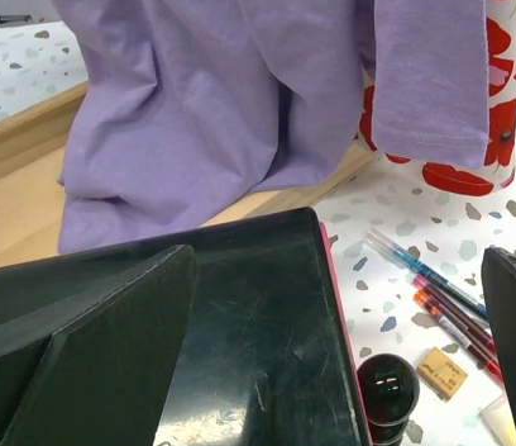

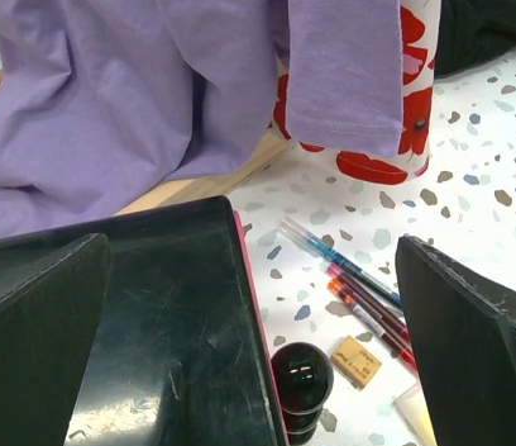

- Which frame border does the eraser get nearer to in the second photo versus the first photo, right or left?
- left
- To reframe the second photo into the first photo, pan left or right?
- left
